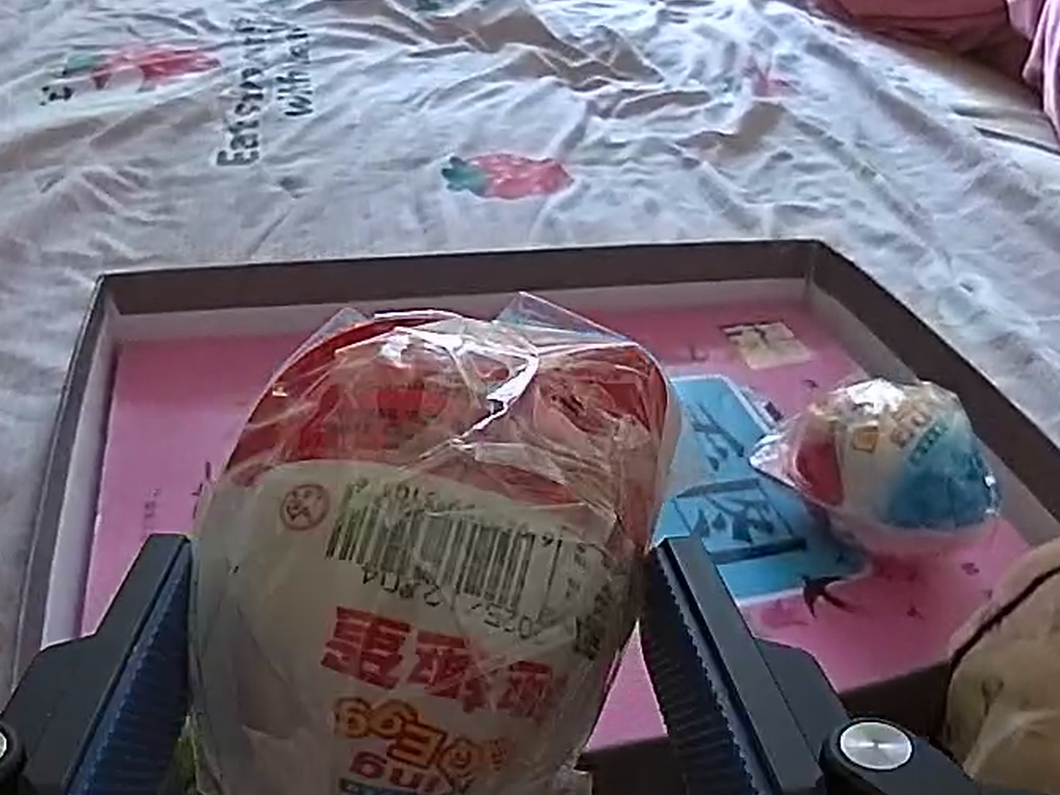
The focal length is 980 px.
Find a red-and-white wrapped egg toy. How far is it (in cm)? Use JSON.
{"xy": [436, 612], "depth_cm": 9.3}
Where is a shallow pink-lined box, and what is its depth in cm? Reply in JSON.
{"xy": [940, 360], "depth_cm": 33.0}
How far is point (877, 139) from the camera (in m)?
0.619
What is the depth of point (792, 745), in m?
0.078
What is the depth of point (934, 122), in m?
0.612
